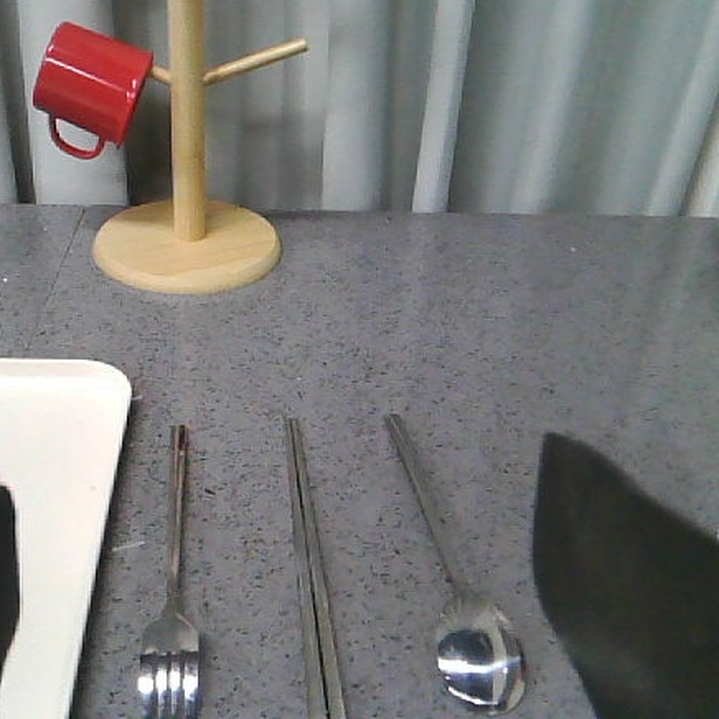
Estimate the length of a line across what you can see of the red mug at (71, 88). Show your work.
Real size ≈ 6.9 cm
Opposite edges: (37, 76), (132, 111)
Size in pixels = √((132 - 37)² + (111 - 76)²) = 101 px
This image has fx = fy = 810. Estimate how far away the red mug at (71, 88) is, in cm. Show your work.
Distance = focal length × real size / size in pixels = 810 × 6.9 / 101 = 55.3 cm
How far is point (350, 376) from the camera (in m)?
0.516
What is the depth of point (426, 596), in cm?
37.2
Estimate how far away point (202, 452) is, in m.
0.450
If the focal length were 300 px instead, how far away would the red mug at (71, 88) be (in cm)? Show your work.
Distance = focal length × real size / size in pixels = 300 × 6.9 / 101 = 20.5 cm
